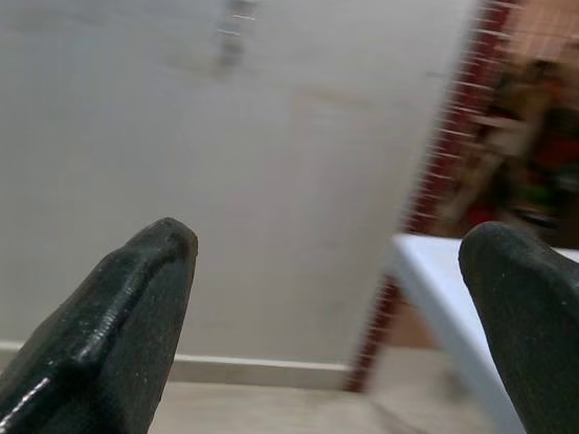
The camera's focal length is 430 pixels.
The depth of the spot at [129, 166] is 89.0 centimetres.
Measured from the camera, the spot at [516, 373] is 8.0 centimetres away.
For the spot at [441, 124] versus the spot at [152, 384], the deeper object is the spot at [441, 124].
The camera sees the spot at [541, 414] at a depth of 7.3 centimetres.
